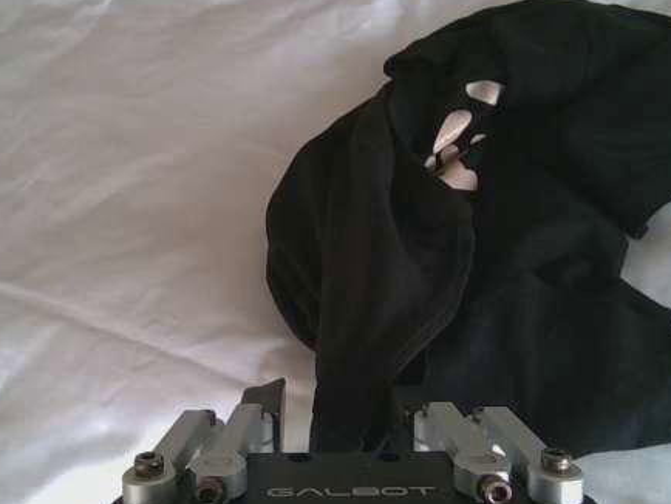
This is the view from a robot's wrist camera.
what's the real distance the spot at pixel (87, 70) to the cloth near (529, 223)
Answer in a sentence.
A string stretched from the spot at pixel (87, 70) to the cloth near (529, 223) would measure 50.0 cm.
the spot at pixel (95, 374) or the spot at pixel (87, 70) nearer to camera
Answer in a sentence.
Between the spot at pixel (95, 374) and the spot at pixel (87, 70), the lens is nearest to the spot at pixel (95, 374).
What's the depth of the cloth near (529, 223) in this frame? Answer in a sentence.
The depth at the cloth near (529, 223) is 33.7 cm.
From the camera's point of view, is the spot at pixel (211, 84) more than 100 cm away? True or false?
false
